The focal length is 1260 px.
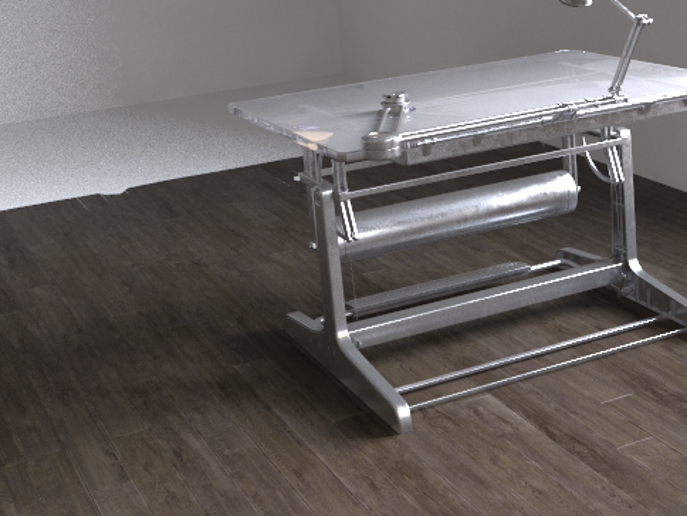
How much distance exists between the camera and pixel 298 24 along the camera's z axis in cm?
834

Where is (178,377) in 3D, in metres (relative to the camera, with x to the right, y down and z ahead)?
(-0.49, 0.36, 3.88)

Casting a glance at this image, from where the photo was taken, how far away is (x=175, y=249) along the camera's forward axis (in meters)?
5.10

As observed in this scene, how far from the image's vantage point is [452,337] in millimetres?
3961

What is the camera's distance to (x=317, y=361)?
3887mm

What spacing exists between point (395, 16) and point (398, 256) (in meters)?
3.16

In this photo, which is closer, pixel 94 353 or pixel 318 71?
pixel 94 353

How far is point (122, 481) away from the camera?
3290 millimetres

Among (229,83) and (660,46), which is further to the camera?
(229,83)

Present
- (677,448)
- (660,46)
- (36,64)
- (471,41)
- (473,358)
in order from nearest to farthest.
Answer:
(677,448)
(473,358)
(660,46)
(471,41)
(36,64)

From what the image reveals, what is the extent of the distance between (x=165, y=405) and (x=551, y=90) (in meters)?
1.44

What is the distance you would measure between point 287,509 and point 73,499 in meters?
0.56

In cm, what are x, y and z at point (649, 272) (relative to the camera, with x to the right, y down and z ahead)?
(107, 5, 434)

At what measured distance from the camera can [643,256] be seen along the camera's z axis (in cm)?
450

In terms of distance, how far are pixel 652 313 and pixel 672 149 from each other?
4.78ft

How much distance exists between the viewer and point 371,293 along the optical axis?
440 cm

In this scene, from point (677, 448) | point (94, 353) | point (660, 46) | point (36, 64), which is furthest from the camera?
point (36, 64)

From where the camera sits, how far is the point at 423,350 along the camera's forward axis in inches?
153

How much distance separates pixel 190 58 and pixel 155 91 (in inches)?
12.1

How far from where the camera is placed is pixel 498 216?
403cm

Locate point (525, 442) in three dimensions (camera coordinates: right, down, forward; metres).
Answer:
(0.47, 0.47, 3.25)

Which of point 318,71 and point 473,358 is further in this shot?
point 318,71

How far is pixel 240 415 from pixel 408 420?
1.65ft
